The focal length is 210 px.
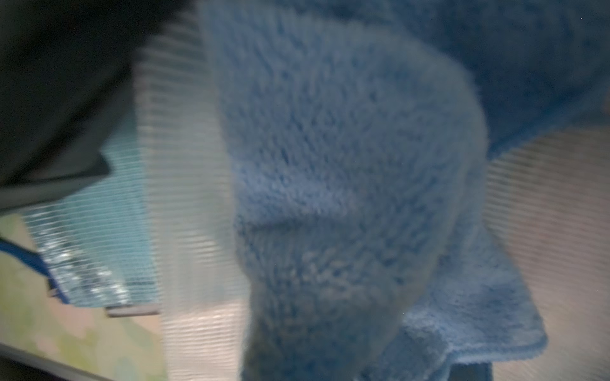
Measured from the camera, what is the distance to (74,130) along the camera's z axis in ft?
0.200

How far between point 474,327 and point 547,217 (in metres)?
0.054

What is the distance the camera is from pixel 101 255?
4.83 inches

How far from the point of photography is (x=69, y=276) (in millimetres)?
131

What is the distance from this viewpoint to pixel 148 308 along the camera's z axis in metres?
0.134

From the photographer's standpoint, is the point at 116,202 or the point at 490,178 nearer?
the point at 490,178

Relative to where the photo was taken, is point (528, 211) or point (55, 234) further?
point (55, 234)

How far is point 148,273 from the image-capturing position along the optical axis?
12.3cm

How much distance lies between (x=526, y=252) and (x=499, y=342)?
40 millimetres

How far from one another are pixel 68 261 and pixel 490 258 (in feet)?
0.729

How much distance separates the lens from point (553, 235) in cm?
9.1

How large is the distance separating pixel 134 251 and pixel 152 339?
6.5 centimetres

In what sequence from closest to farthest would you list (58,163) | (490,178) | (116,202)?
1. (58,163)
2. (490,178)
3. (116,202)

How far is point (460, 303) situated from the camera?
0.305 feet

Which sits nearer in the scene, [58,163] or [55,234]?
[58,163]

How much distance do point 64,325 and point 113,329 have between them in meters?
0.039

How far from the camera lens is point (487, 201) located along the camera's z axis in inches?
3.52

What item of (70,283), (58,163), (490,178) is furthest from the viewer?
(70,283)

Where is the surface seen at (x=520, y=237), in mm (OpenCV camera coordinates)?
(93, 18, 92)

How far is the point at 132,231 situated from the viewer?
11.5 cm

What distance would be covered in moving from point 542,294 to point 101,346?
26.5 centimetres

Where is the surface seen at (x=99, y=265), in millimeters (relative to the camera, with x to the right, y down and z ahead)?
(-121, 39, 125)

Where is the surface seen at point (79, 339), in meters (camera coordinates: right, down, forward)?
(-0.159, 0.096, 0.151)
